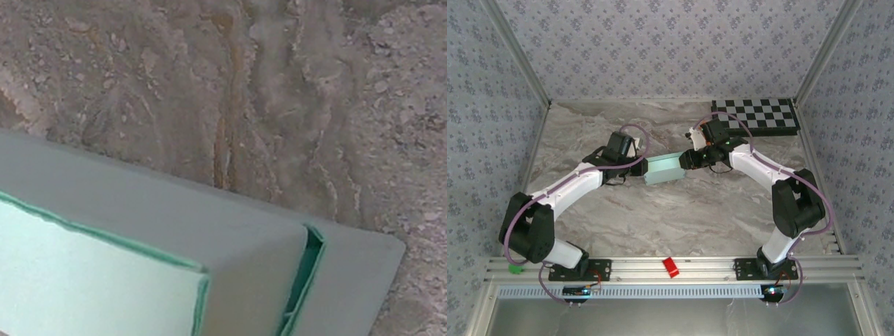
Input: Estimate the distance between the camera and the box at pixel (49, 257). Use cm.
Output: I'd say 10.3 cm.
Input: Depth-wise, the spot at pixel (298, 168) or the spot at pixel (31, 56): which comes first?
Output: The spot at pixel (298, 168) is closer.
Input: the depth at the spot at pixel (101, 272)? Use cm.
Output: The camera is 9.7 cm from the spot at pixel (101, 272).
